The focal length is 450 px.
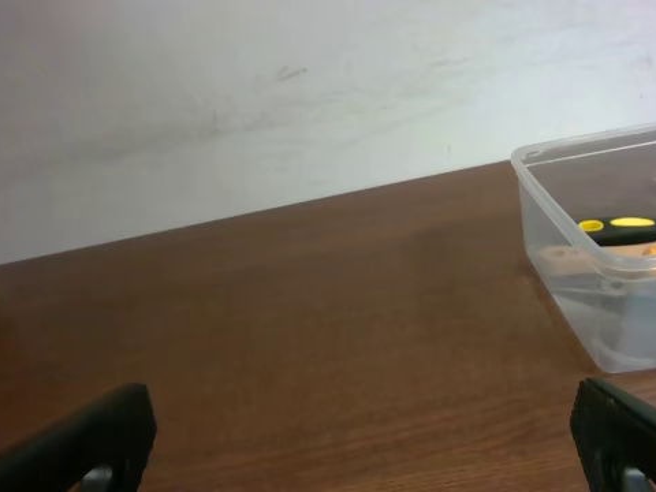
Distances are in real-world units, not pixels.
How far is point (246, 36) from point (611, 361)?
504mm

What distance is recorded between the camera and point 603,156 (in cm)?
36.0

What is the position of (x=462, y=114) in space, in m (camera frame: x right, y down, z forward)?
(0.178, -0.174, 0.572)

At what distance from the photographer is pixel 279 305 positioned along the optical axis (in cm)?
43.4

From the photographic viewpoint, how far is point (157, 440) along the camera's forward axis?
0.324 meters

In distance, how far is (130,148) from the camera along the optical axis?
23.90 inches

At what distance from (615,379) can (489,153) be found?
1.297 feet

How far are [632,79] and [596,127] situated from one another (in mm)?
70

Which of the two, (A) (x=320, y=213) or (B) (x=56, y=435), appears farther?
(A) (x=320, y=213)

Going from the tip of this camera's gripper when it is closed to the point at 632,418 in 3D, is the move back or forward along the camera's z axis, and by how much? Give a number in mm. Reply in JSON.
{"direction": "back", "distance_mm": 24}

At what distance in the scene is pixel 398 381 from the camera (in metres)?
0.314

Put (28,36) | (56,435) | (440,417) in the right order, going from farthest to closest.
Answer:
(28,36) → (440,417) → (56,435)

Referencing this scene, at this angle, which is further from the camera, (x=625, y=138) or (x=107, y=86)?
(x=107, y=86)

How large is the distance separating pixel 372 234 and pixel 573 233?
27.6 centimetres

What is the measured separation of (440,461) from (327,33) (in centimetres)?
47.6

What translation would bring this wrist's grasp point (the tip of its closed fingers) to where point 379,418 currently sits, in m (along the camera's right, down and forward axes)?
(0.027, 0.081, 0.197)

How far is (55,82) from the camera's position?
0.569 meters

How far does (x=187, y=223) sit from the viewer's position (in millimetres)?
660

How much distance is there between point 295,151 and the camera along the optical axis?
23.77 inches

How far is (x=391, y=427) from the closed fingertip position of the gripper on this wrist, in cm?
21.0

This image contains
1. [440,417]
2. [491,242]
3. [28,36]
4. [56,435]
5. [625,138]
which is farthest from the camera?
[28,36]

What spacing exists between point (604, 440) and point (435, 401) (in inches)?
8.81

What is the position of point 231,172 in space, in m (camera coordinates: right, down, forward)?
(-0.130, -0.100, 0.621)

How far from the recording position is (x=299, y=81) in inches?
22.04

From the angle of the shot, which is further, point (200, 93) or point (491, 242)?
point (200, 93)

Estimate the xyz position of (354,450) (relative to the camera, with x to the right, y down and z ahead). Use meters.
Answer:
(0.017, 0.128, 0.277)

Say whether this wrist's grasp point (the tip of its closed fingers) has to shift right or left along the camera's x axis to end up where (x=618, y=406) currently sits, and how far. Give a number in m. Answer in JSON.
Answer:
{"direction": "right", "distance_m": 0.045}
